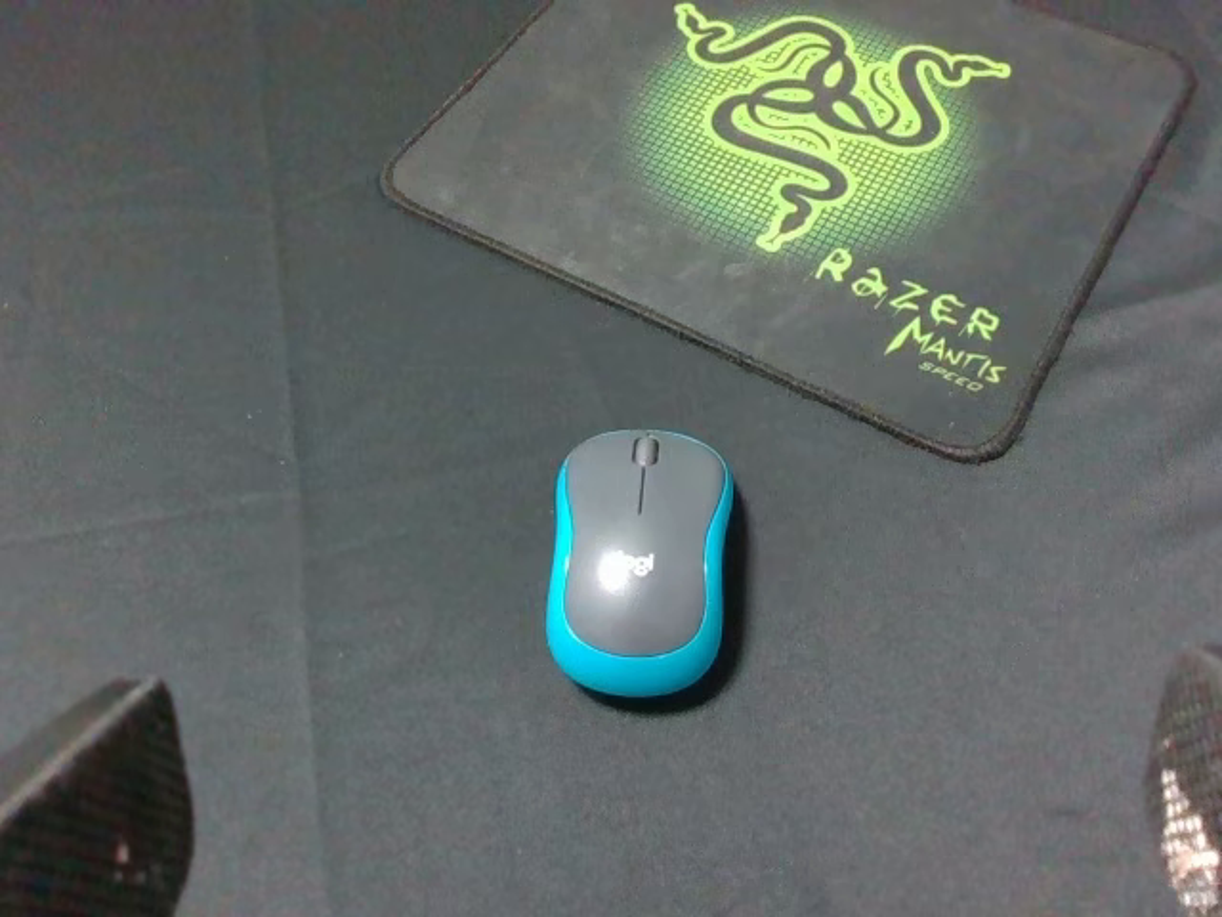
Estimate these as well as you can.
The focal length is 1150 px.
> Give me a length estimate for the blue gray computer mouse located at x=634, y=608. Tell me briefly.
I make the blue gray computer mouse located at x=634, y=608 about 86 millimeters.
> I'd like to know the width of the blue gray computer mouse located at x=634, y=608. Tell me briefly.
Just about 50 millimeters.
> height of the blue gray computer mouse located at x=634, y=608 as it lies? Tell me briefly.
I'd say 37 millimeters.
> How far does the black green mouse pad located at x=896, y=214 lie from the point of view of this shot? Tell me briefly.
It's about 465 millimeters away.
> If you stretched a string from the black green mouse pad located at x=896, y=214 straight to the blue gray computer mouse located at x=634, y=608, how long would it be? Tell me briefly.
I'd say 219 millimeters.
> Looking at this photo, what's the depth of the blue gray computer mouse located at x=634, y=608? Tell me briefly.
Approximately 334 millimeters.
